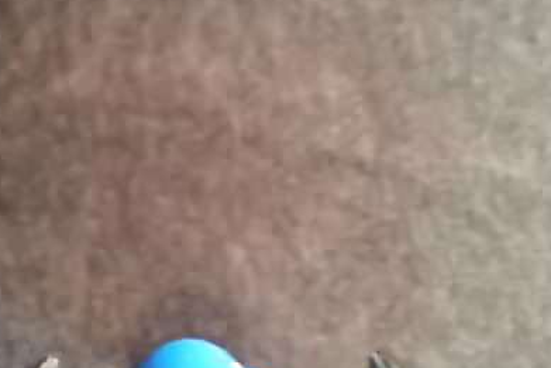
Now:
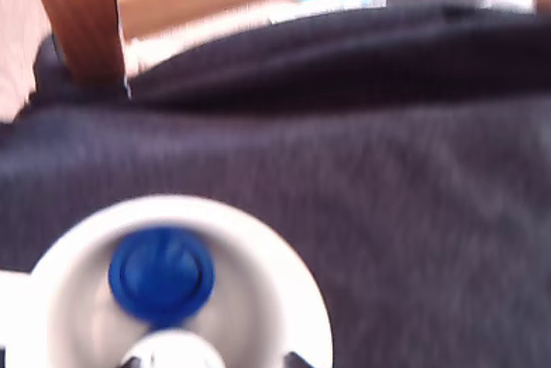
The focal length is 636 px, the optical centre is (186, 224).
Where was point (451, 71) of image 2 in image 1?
out of view
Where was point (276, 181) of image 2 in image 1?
out of view
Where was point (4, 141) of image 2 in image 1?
out of view
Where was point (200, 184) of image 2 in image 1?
out of view
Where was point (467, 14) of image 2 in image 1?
out of view
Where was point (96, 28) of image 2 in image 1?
out of view
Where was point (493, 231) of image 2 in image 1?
out of view
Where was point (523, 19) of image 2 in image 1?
out of view
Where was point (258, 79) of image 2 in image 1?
out of view
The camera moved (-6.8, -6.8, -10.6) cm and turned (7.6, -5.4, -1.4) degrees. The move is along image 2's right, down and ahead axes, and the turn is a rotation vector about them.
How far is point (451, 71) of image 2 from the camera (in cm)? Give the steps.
Same point in image 1: out of view, so can't triangulate
Depth ≈ 32.2 cm
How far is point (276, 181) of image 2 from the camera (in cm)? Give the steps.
Same point in image 1: out of view, so can't triangulate
Depth ≈ 23.9 cm
